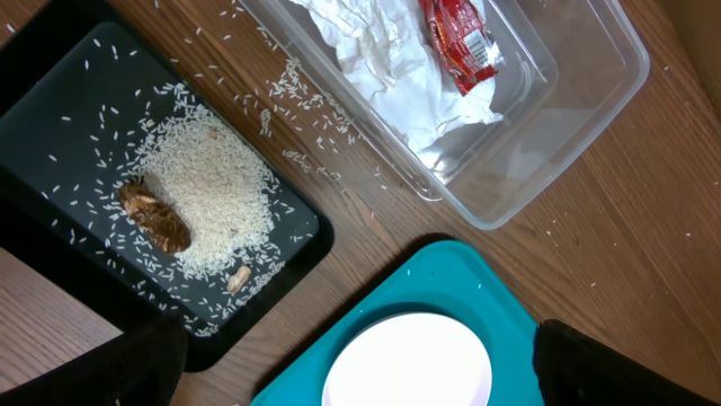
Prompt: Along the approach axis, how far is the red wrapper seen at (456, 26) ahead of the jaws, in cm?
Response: 27.6

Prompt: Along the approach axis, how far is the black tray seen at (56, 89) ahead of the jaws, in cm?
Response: 22.0

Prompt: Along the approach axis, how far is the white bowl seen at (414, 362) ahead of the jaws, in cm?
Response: 20.8

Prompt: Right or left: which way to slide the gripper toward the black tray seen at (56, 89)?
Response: left

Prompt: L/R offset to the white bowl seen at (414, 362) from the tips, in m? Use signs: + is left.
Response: -0.055

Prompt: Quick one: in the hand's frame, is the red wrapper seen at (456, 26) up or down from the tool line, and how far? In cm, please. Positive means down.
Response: -7.2

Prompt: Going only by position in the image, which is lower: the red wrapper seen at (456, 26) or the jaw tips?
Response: the jaw tips

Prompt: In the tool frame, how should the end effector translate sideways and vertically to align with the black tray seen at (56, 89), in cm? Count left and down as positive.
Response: (23.8, -2.9)

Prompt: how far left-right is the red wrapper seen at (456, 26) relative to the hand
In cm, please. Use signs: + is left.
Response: -8.0

